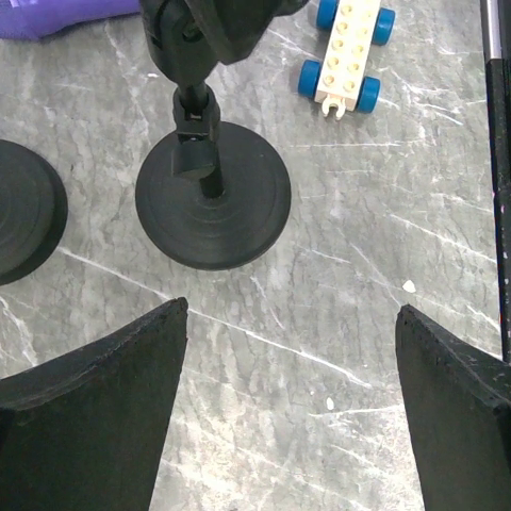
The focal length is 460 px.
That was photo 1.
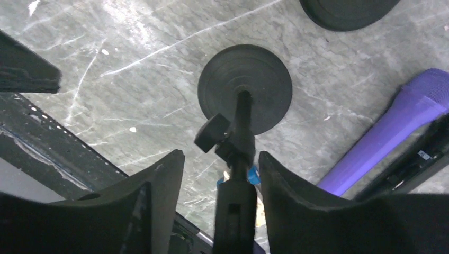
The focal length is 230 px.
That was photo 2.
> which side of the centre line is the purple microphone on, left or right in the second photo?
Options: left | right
right
